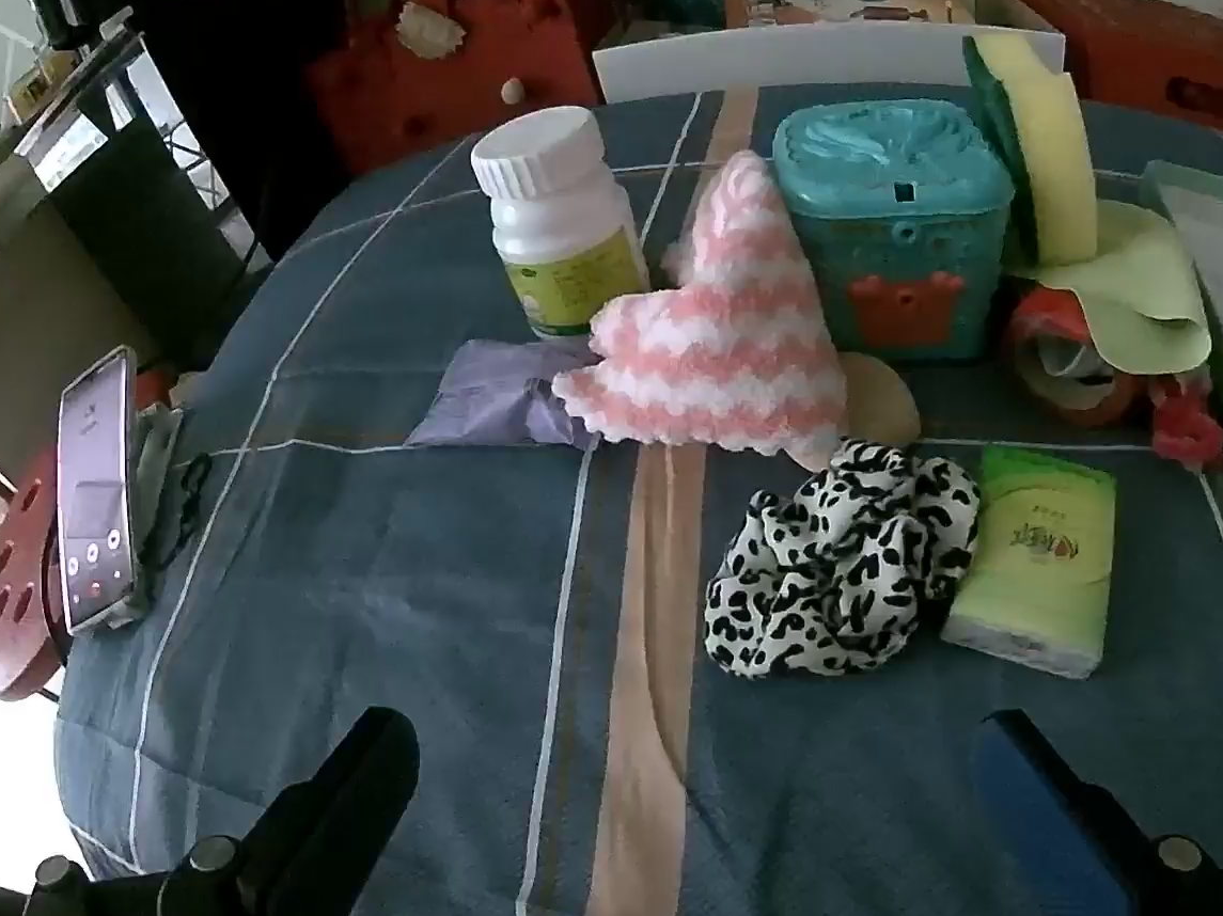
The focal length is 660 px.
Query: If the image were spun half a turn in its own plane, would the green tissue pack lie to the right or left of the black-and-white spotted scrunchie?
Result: left
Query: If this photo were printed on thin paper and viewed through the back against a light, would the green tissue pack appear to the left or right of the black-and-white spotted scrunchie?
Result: left
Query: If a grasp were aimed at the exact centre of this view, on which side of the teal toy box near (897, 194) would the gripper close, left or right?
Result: left
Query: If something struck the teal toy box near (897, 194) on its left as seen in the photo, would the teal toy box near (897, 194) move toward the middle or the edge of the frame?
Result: the edge
